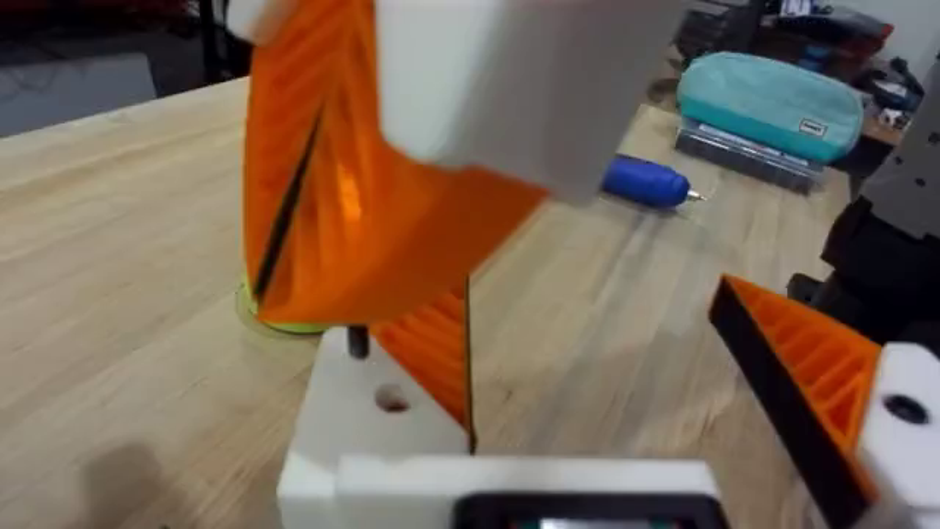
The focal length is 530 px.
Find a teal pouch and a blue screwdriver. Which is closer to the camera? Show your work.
Teal pouch: pixel (771, 96), depth ≈ 72.9 cm
Blue screwdriver: pixel (644, 180), depth ≈ 59.6 cm
Compare the depths: 59.6 < 72.9
Closer: blue screwdriver
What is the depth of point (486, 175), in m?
0.08
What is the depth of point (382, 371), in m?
0.12
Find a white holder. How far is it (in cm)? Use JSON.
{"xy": [381, 432], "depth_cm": 11.0}
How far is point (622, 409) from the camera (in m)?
0.37
